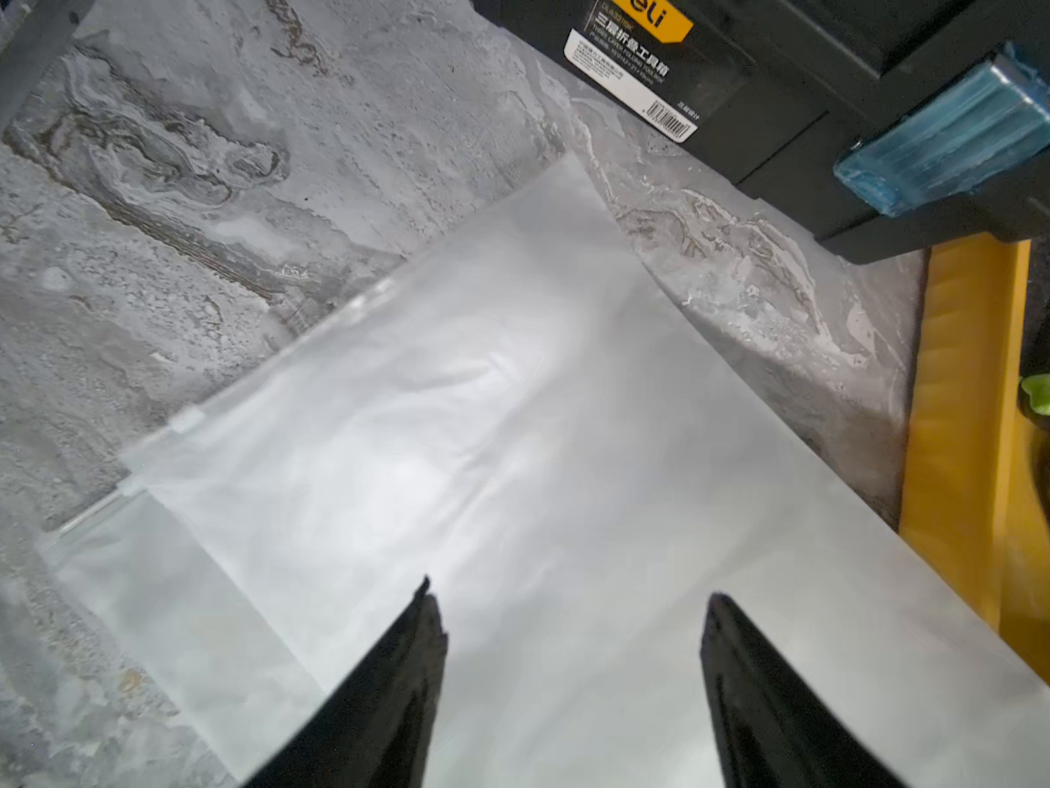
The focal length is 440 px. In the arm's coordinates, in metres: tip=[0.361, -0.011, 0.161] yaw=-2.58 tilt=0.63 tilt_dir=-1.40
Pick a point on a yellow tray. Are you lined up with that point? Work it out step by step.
Yellow tray: pixel (980, 307)
Where the gripper would land if lowered straight down: (503, 506)
Error right in the image ≈ 0.279 m
Error up in the image ≈ 0.105 m
Image right, in the arm's axes = (cos(yaw), sin(yaw)) = (cos(-2.58), sin(-2.58)) = (-0.846, -0.533)
Image up, in the arm's axes = (-sin(yaw), cos(yaw)) = (0.533, -0.846)
Move = error right × image right + error up × image up = 0.279 × (-0.846, -0.533) + 0.105 × (0.533, -0.846) = (-0.180, -0.238) m
Target = tip + move = (0.361, -0.011) + (-0.180, -0.238) = (0.181, -0.249) m
Distance to move = √((-0.180)² + (-0.238)²) = 0.298 m
Lined up (within 0.02 m)? 0.298 ≥ 0.02, so no
